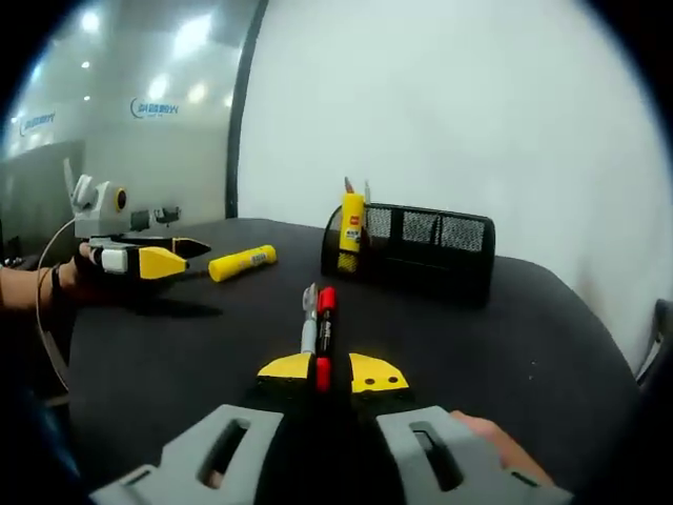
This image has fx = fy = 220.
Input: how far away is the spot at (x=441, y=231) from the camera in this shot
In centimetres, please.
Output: Approximately 30.8 cm
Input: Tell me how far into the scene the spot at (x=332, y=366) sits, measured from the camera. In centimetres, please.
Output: Approximately 13.5 cm
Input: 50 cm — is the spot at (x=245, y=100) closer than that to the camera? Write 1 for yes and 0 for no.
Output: 0
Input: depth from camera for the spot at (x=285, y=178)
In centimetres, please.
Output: Approximately 80.0 cm
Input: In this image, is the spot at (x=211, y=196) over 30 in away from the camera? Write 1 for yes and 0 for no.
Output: 1
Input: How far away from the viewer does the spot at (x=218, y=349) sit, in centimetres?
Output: Approximately 14.0 cm
